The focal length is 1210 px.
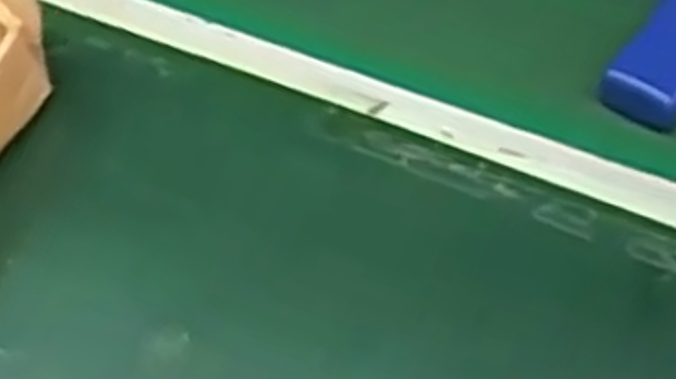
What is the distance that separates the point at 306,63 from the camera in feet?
2.133

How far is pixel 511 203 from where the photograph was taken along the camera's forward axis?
22.01 inches

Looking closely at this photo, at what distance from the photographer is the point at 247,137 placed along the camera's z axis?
1.946 ft

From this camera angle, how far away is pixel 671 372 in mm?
504

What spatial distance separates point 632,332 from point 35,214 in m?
0.285

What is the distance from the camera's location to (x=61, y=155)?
60.4 cm

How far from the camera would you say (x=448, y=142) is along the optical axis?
598 mm

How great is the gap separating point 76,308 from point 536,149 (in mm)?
232

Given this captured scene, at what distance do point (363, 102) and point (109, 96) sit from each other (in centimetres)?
12.8

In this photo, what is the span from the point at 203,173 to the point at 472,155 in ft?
0.426

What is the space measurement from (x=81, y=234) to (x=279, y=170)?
9.7 cm

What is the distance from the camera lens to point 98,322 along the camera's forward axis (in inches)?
21.75

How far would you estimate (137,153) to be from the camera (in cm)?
59.5

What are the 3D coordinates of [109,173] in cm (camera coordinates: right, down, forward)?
(-11.0, -0.7, 59.2)

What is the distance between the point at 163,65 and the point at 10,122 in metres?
0.080

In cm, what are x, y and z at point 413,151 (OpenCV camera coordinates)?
(3.7, -1.8, 58.7)

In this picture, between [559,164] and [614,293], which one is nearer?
[614,293]

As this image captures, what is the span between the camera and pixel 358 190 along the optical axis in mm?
571

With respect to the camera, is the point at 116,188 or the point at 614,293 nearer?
the point at 614,293

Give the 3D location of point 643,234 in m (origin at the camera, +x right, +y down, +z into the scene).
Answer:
(0.141, 0.021, 0.548)
